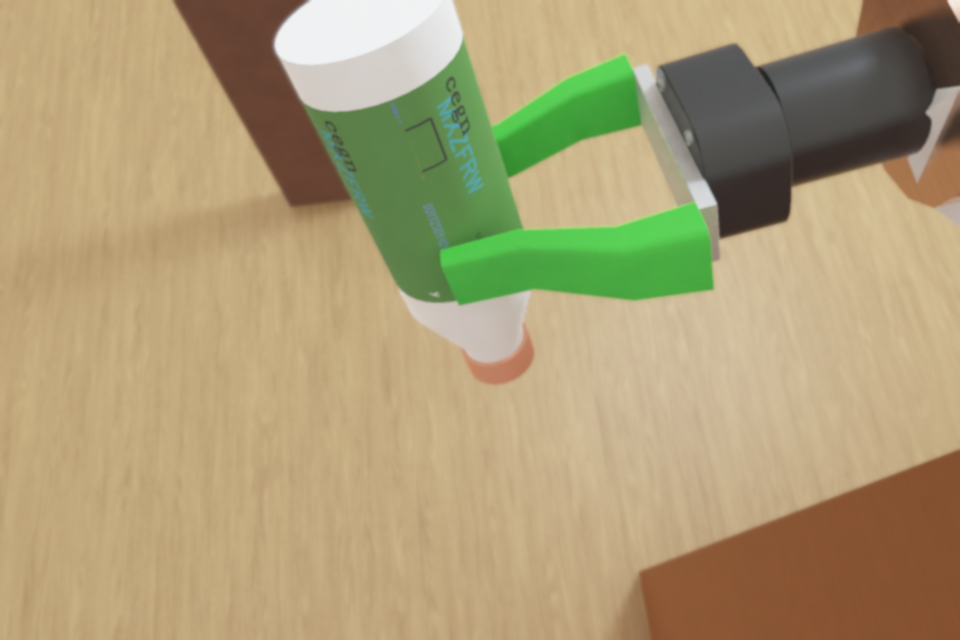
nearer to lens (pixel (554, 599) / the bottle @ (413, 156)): bottle @ (413, 156)
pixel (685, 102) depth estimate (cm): 24.1
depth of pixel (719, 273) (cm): 142.5
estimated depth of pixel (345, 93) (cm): 20.8
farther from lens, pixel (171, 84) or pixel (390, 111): pixel (171, 84)
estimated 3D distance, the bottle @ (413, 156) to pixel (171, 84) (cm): 164.8
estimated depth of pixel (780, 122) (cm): 22.7
